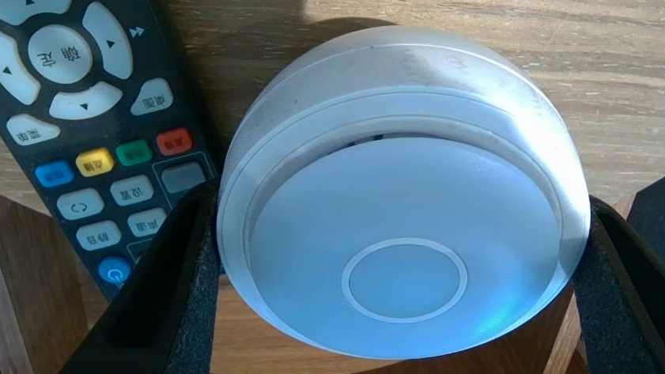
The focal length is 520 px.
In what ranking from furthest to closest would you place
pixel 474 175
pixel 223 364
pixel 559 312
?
pixel 223 364, pixel 559 312, pixel 474 175

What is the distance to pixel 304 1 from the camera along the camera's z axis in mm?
137

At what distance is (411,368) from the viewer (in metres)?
0.33

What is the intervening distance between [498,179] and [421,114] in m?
0.02

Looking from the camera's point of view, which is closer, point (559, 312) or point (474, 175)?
point (474, 175)

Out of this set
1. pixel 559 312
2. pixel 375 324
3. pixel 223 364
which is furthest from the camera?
pixel 223 364

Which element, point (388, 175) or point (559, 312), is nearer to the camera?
point (388, 175)

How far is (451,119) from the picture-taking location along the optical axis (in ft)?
0.31

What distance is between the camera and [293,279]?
0.11 meters

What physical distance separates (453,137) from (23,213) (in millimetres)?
199

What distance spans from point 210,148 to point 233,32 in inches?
1.23

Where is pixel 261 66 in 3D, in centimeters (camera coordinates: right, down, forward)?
(-1.9, -3.3, 14.4)

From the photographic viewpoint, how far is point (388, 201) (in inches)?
3.91

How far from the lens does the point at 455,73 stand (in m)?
0.10

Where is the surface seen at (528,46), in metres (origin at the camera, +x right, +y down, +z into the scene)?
(0.057, -0.041, 0.148)

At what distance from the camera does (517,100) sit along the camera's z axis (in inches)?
3.92

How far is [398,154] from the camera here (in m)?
0.10

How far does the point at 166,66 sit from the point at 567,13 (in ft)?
0.36

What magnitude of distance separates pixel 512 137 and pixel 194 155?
79 mm

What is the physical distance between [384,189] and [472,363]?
0.25m

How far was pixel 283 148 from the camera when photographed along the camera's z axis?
10.0 centimetres

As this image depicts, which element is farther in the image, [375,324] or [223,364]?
[223,364]

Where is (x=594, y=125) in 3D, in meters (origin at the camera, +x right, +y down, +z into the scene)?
(0.083, -0.020, 0.161)
